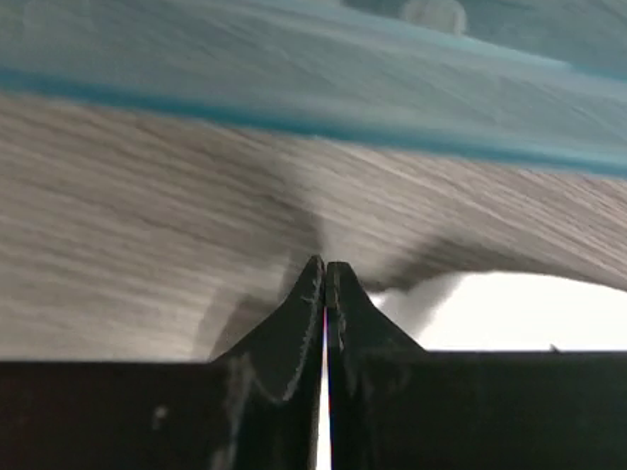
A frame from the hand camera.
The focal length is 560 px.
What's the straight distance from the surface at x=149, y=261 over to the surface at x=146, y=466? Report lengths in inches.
5 in.
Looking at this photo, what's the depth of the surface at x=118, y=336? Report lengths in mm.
154 mm.
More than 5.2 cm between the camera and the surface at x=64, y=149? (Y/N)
Y.
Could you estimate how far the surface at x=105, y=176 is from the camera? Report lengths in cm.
14 cm.
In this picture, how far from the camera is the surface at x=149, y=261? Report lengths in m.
0.15 m.
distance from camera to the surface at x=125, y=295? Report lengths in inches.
6 in.
